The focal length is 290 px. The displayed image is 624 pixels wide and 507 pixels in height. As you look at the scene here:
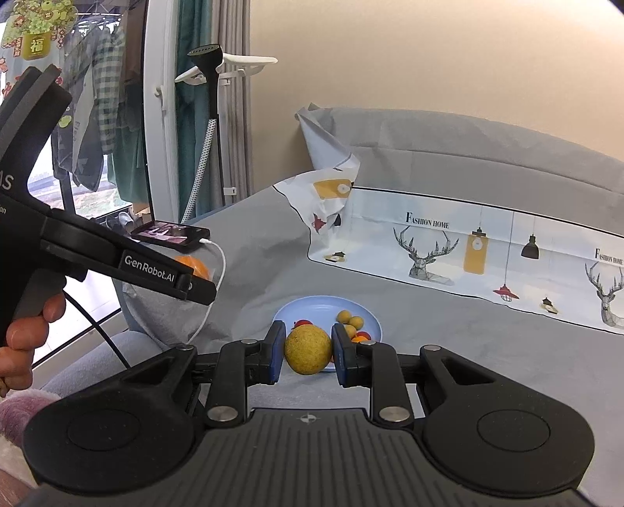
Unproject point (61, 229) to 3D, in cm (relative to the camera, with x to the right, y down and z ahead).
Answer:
(-9.7, -1.2, 8.3)

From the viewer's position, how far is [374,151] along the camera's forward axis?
2.586 ft

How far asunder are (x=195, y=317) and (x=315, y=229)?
0.447m

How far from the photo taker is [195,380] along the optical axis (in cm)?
8.5

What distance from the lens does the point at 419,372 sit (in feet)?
0.285

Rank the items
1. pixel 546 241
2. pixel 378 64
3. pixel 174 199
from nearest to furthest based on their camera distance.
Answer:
pixel 546 241
pixel 378 64
pixel 174 199

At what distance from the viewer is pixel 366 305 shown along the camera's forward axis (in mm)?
605

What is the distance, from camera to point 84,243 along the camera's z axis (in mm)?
91

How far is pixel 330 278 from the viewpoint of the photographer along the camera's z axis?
0.701 m

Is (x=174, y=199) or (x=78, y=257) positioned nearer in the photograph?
(x=78, y=257)

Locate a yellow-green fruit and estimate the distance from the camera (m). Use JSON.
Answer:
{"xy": [308, 349], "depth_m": 0.120}

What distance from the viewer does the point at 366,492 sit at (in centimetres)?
3.6

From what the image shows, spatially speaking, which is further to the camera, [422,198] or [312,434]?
[422,198]

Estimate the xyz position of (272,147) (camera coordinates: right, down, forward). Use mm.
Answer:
(-158, -476, 1150)

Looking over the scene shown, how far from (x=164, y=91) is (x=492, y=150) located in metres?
1.178

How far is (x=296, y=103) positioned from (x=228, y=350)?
44.52 inches

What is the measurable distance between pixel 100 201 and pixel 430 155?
262.7 centimetres

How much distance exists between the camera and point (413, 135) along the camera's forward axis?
733 millimetres
